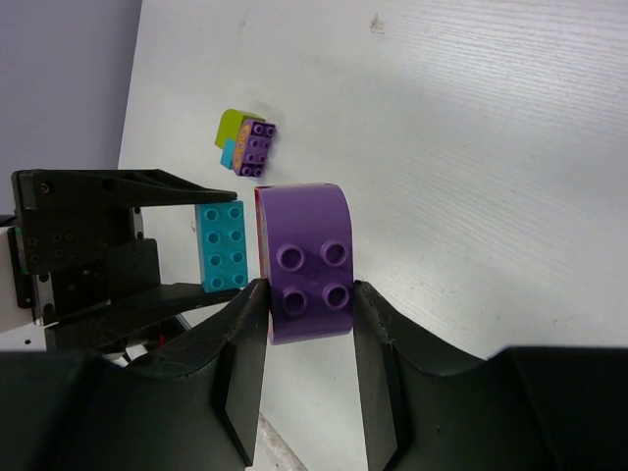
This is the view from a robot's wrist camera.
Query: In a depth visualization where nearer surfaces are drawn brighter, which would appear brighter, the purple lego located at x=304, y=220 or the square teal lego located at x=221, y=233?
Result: The purple lego
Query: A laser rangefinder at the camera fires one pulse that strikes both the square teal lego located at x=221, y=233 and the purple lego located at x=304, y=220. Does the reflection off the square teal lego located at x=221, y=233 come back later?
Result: Yes
